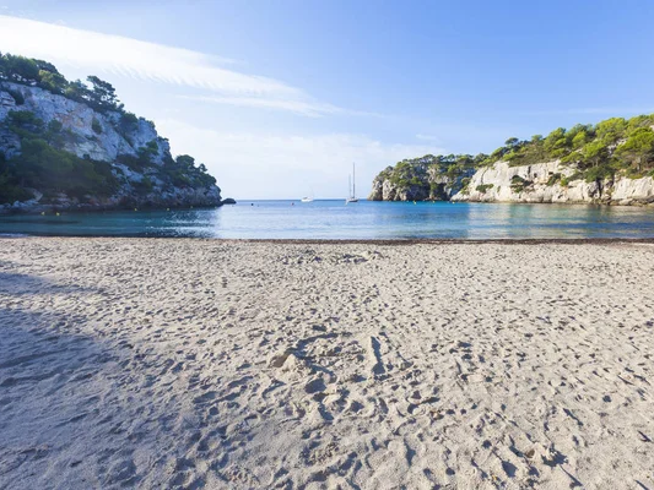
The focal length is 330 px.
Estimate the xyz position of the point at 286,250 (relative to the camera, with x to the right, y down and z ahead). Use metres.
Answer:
(-1.99, 0.29, 16.53)

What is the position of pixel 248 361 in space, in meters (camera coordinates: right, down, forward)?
(-1.20, 1.80, 5.12)

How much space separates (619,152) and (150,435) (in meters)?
87.9

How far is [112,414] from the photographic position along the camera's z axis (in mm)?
3848

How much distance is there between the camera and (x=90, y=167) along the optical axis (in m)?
59.1

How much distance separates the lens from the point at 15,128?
55024 mm

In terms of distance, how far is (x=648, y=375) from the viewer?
4.56 m

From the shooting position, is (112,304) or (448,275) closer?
(112,304)

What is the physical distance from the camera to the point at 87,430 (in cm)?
357

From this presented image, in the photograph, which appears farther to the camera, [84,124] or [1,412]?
[84,124]

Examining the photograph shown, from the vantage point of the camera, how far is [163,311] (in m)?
7.34

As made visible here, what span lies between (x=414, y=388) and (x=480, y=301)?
4.54 metres

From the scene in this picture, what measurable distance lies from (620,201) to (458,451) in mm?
75857

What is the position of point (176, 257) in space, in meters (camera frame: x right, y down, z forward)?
(-6.45, 0.56, 14.40)

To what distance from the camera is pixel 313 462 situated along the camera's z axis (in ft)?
10.3

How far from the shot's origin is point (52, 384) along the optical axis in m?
4.44

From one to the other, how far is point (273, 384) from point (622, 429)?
161 inches

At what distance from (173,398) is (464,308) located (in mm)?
6180

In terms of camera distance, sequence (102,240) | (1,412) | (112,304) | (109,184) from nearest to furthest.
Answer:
1. (1,412)
2. (112,304)
3. (102,240)
4. (109,184)

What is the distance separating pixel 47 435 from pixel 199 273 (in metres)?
7.96

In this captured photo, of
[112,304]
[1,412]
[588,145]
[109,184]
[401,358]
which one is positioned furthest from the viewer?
[588,145]

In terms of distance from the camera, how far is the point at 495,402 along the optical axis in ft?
13.2

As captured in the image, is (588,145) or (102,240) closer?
(102,240)
